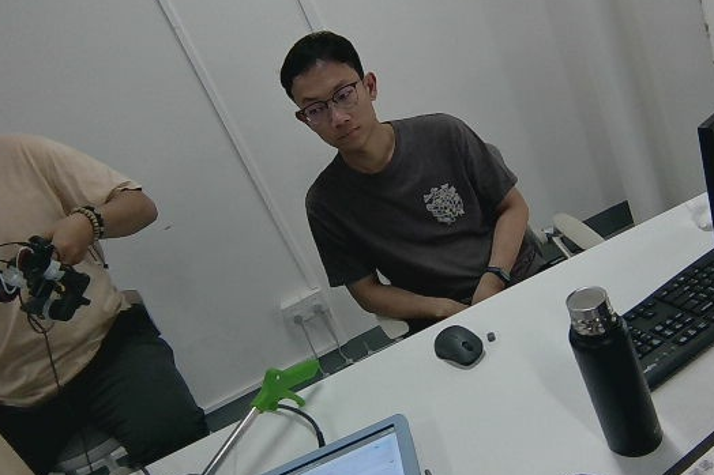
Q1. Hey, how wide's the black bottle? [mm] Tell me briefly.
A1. The black bottle: about 65 mm.

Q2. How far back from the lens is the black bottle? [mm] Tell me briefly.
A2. It's about 725 mm away.

